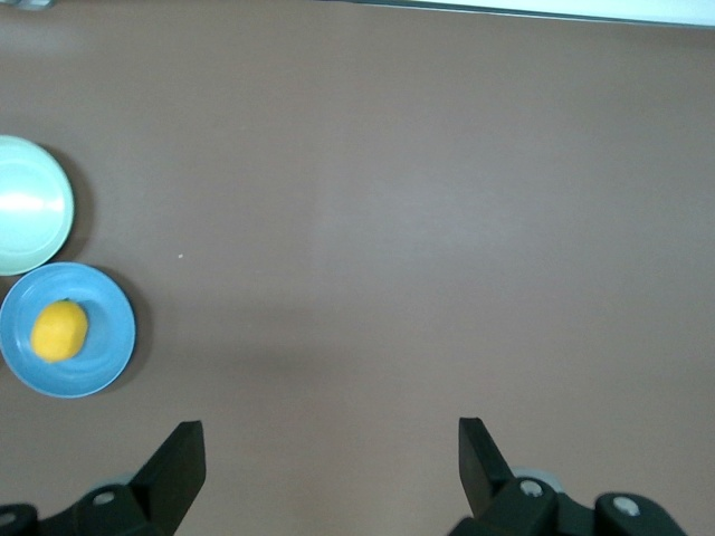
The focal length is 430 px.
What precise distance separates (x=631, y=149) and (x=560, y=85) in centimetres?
14.1

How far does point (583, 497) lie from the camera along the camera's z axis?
2.158 feet

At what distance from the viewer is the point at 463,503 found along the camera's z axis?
660 mm

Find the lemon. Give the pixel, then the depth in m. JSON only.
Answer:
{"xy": [59, 331], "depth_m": 0.585}

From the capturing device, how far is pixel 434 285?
2.102 ft

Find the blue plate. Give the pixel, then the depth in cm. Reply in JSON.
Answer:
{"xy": [106, 340], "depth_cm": 63.8}

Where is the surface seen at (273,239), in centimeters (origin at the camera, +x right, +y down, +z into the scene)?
(-12.9, -4.5, 63.9)

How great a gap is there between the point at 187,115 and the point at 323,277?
310 mm

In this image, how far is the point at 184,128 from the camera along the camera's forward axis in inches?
24.84

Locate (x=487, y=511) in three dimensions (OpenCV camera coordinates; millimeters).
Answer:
(28, 54, 96)

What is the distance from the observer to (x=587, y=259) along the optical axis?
0.637 m

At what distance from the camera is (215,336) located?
0.648 m

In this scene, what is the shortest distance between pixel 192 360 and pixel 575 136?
0.658 meters

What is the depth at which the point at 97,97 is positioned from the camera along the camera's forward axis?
0.629 metres

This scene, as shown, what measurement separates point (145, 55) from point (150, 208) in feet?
0.731

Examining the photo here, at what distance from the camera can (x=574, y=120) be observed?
62.6cm
